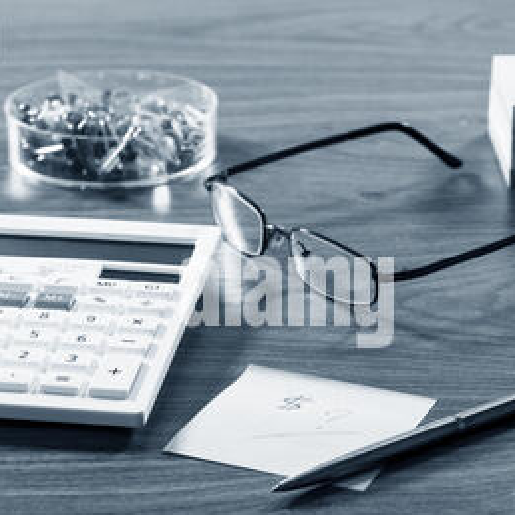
What's the z-distance of the white calculator seen at (x=50, y=323) from the camera, in m? Roughly is fine.
0.85 meters

Between the eyeglasses and the point at (x=512, y=480), which is further from where the shot was taken?
the eyeglasses

does the camera sit more than 0.5 meters from the ballpoint pen
yes

Quick one: how much further out is the glass bowl seen at (x=112, y=128) than the white note paper seen at (x=295, y=422), in m? Roughly is fine.
0.20 meters

From the viewpoint of this shot, is the point at (x=370, y=319) under 0.5 meters away?
no

For this image, is the camera closer to the point at (x=364, y=175) or not, when compared with the point at (x=410, y=412)?
no

How far is the white calculator seen at (x=50, y=323) located from the ballpoint pen seen at (x=430, y=434), in m? Roughly is fine.
0.16 meters

